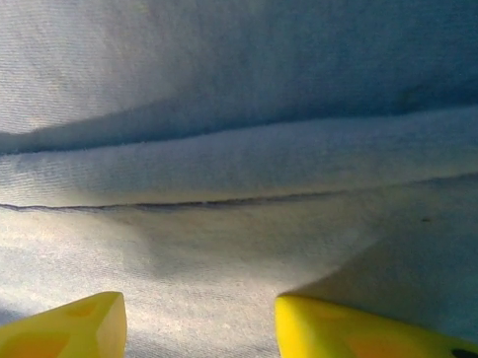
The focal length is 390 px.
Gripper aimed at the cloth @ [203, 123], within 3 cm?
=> Nope.
